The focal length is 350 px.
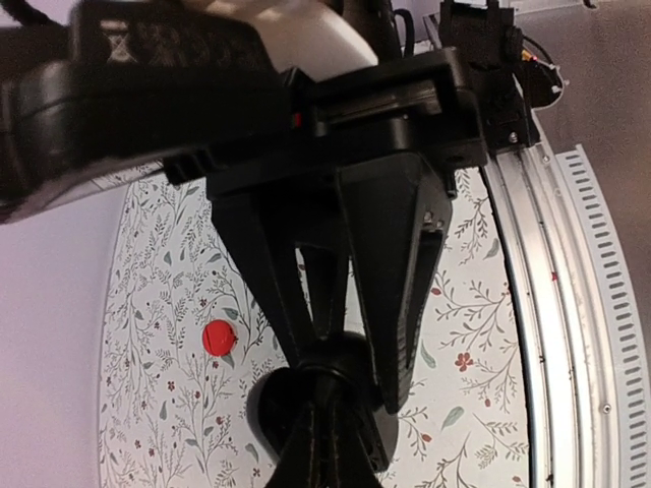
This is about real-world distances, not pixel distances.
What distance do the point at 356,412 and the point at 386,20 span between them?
13.5 centimetres

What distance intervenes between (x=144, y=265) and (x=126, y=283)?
6.4 cm

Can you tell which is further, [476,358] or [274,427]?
[476,358]

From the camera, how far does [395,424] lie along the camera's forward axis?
0.377 feet

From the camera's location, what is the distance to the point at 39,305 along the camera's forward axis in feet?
1.62

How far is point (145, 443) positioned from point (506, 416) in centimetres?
51.9

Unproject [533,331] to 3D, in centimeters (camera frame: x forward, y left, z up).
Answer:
(28.9, -20.7, -9.1)

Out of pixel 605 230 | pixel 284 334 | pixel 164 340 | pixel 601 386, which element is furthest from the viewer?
pixel 164 340

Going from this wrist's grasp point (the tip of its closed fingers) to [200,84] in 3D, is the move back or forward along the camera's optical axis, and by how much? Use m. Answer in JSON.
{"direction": "back", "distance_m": 0.052}

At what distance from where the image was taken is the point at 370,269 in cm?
8.9

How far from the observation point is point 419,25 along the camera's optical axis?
0.50 m

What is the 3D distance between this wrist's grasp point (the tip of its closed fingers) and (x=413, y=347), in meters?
0.04

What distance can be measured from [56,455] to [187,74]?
0.75 meters

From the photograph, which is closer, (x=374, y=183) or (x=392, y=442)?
(x=374, y=183)

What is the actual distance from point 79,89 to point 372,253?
74 millimetres

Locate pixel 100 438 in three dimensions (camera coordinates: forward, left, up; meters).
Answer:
(0.498, 0.429, -0.384)

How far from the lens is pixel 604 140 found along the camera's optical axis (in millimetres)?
307

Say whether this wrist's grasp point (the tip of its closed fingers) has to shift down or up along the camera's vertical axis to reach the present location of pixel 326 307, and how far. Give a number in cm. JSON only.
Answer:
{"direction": "up", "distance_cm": 2.5}

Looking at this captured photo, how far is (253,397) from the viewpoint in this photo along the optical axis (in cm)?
9.4

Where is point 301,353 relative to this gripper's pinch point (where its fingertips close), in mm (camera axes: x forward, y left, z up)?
(9, 7, 17)

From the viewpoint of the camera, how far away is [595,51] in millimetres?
341

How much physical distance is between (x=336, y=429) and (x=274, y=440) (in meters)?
0.03

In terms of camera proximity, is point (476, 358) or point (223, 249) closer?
point (476, 358)

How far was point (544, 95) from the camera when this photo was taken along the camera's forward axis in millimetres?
360

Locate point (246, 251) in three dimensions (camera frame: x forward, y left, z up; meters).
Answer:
(0.106, 0.024, -0.004)

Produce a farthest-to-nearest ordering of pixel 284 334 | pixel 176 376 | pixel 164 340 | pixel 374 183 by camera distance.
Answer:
1. pixel 164 340
2. pixel 176 376
3. pixel 284 334
4. pixel 374 183

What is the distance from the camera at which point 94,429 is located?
51.3cm
